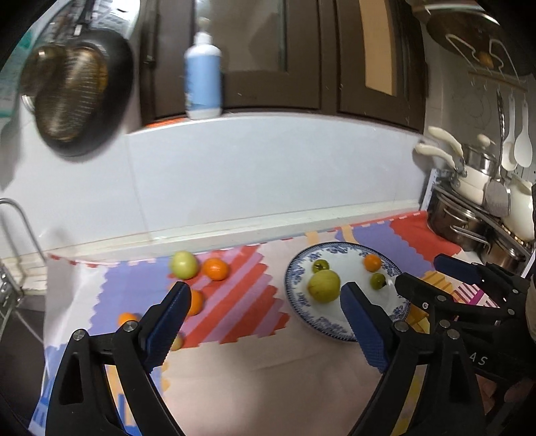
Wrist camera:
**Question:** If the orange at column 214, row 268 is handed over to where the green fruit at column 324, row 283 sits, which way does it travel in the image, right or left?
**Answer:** right

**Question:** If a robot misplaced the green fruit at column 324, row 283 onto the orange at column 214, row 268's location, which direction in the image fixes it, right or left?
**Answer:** right

